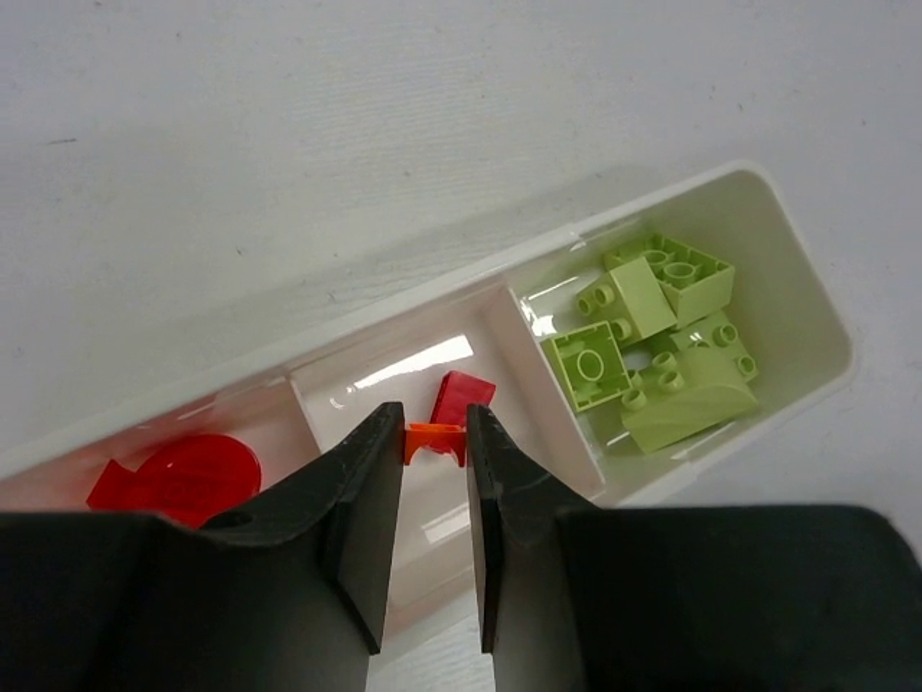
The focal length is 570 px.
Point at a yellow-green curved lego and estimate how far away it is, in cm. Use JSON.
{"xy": [693, 389], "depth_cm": 21.4}
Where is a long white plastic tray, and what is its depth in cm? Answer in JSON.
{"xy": [264, 411], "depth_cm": 21.7}
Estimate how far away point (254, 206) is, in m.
0.236
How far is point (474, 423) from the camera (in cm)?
12.7
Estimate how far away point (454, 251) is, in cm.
25.4
